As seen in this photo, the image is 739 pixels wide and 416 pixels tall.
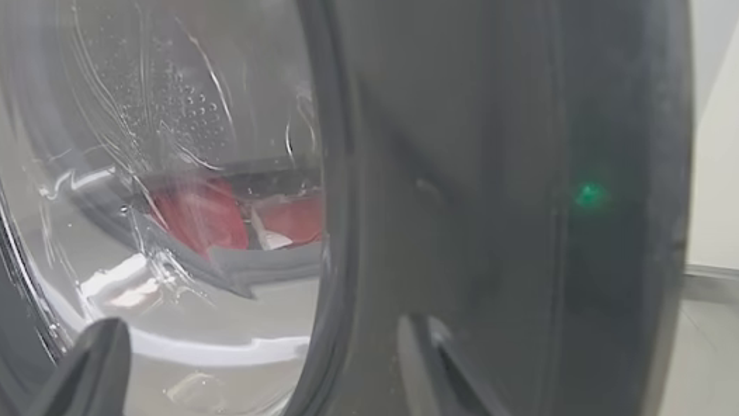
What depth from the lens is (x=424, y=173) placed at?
0.390 ft

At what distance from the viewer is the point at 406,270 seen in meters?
0.125

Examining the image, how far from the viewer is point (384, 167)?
0.408 feet

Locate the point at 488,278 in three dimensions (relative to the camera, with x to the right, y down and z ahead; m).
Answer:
(0.019, 0.012, 0.115)

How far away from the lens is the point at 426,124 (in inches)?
4.61

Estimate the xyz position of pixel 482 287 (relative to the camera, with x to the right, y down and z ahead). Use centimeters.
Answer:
(1.8, 1.3, 11.5)

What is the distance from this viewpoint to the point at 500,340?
116 millimetres

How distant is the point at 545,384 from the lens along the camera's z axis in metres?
0.114

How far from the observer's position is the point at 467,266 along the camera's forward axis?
117 millimetres

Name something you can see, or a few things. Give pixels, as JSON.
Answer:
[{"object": "door", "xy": [478, 76]}]

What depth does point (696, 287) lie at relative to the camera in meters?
1.217
